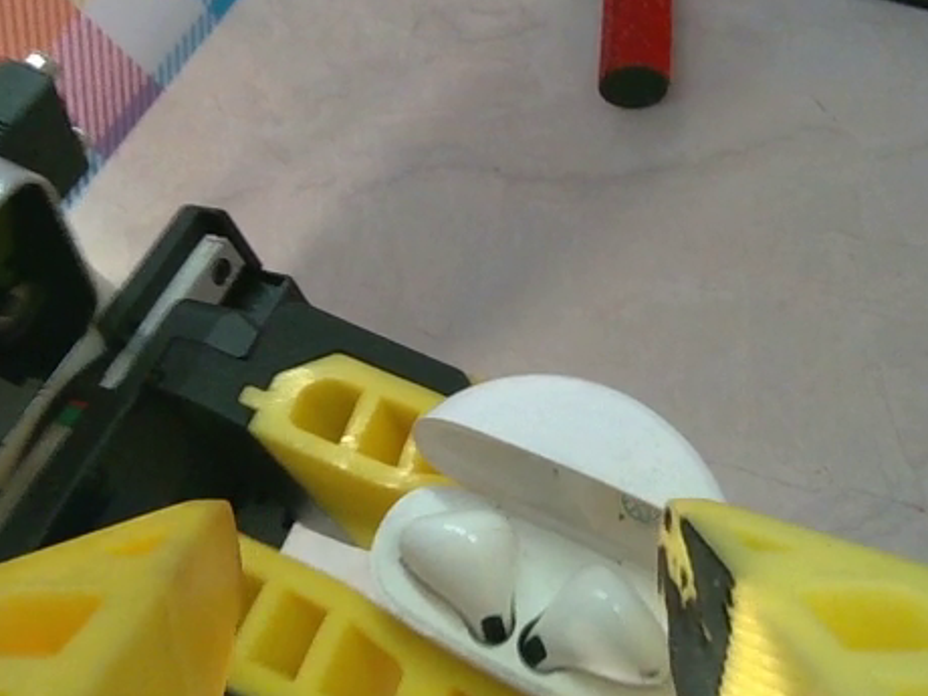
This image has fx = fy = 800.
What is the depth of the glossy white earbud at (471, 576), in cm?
11.1
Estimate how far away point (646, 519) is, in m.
0.10
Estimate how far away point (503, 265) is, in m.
0.44
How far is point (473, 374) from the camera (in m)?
0.41
